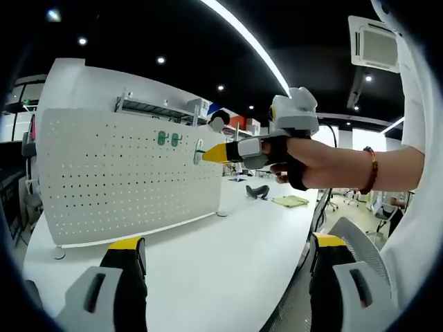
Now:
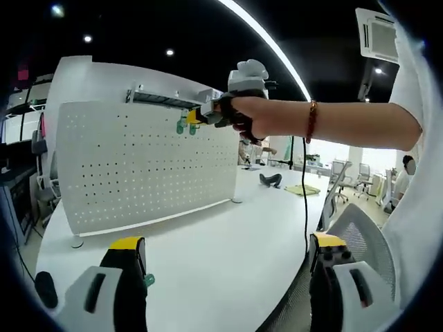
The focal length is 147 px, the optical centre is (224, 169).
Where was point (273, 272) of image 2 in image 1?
[264, 284]
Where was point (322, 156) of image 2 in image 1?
hidden
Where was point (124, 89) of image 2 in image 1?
[114, 96]
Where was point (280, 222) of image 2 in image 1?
[269, 234]
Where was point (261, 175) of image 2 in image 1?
[247, 186]
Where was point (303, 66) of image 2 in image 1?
[292, 76]
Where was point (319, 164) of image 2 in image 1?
hidden
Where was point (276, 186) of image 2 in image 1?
[263, 198]
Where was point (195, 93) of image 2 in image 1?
[184, 102]
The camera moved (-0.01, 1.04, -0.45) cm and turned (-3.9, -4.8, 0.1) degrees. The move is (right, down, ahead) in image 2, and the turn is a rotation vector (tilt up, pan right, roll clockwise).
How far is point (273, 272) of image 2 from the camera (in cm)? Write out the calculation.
In image 1: (264, 284)
Lens distortion: too large to triangulate
Depth ≈ 25.9 cm
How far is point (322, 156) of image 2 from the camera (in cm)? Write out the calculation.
In image 1: hidden, so can't triangulate
Depth ≈ 457.6 cm
